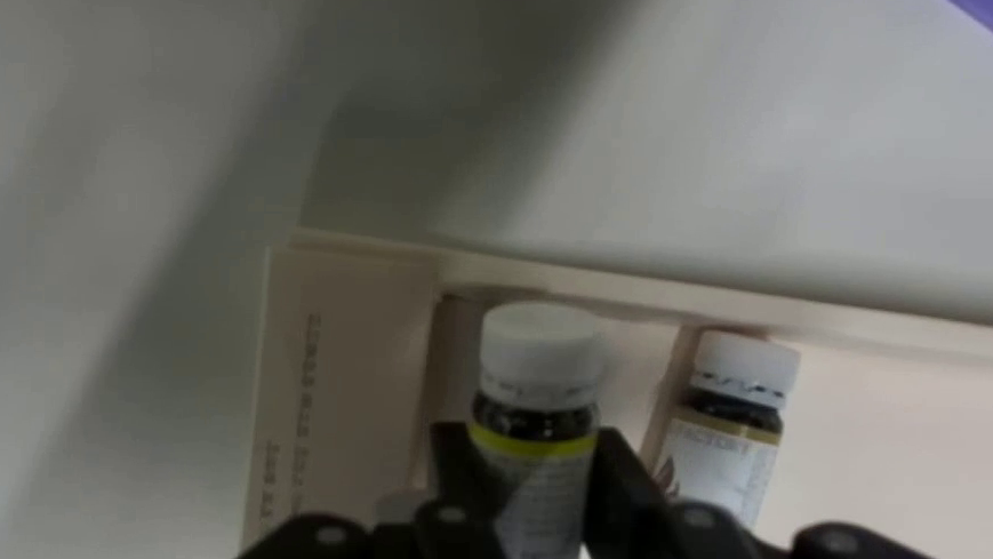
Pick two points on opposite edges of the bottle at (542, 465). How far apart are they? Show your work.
Actual span ≈ 1.9 cm
Edge pixels: (486, 458), (589, 472)
Span in pixels = √((589 − 486)² + (472 − 458)²) = 104 px
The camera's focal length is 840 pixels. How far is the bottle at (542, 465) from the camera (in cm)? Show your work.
Distance from the camera = focal length × actual span / span in pixels = 840 × 1.9 / 104 = 15.3 cm
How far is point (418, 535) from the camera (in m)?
0.122
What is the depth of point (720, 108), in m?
0.204
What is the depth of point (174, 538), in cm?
20.5
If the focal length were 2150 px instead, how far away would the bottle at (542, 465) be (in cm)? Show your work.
Distance from the camera = focal length × actual span / span in pixels = 2150 × 1.9 / 104 = 39.3 cm
